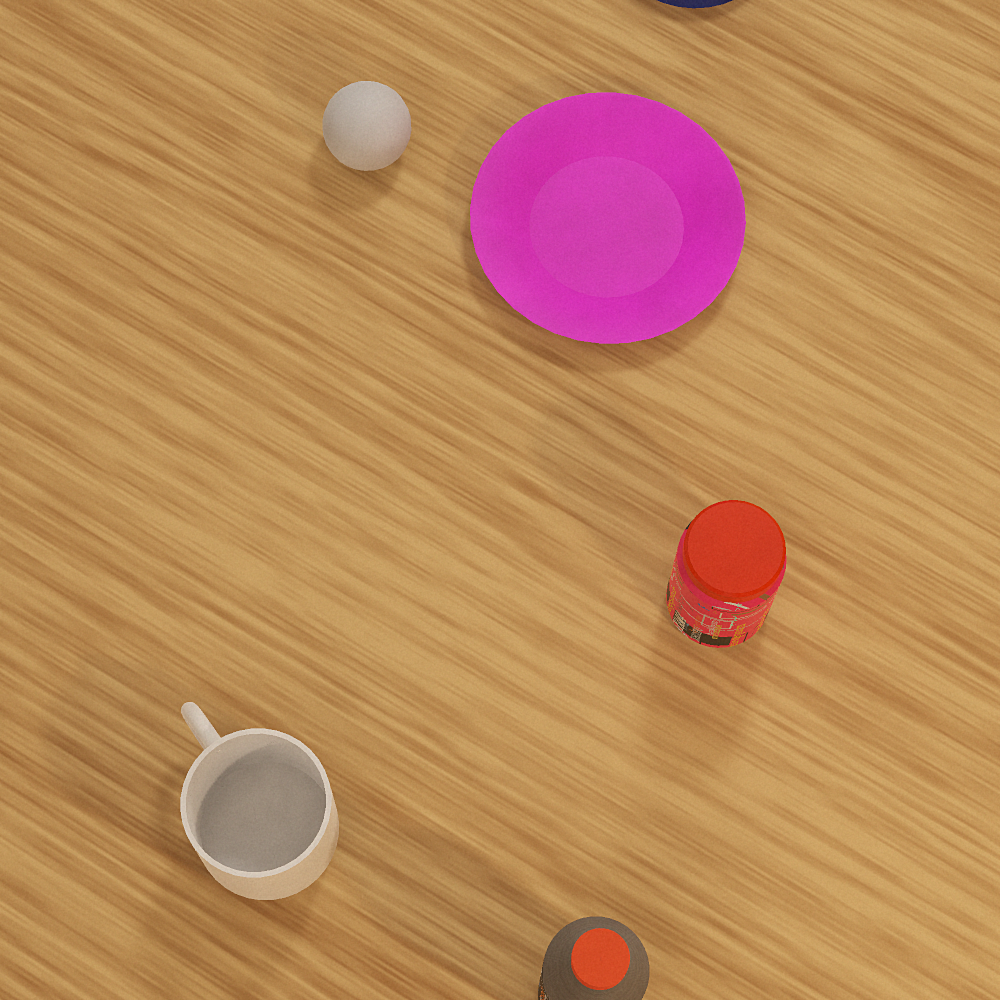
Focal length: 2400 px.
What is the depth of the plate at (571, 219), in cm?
152.1
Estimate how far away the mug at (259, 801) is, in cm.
144.0
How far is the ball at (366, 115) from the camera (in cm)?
148.3
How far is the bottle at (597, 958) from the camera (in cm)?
128.2
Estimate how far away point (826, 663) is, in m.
1.453
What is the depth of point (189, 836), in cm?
133.6
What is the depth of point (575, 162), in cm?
155.2
